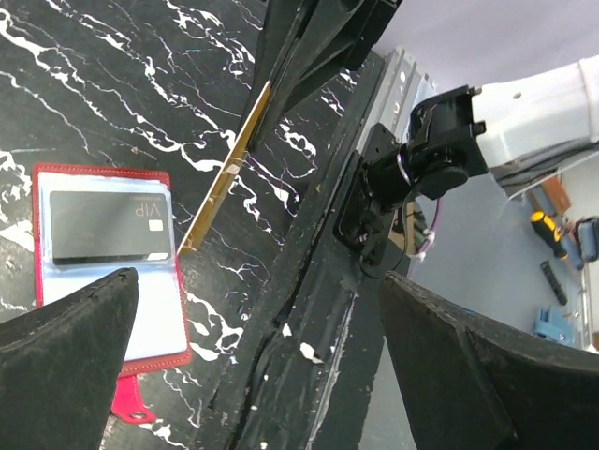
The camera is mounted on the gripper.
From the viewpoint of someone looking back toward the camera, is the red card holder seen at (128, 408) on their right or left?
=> right
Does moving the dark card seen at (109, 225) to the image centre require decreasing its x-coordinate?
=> no
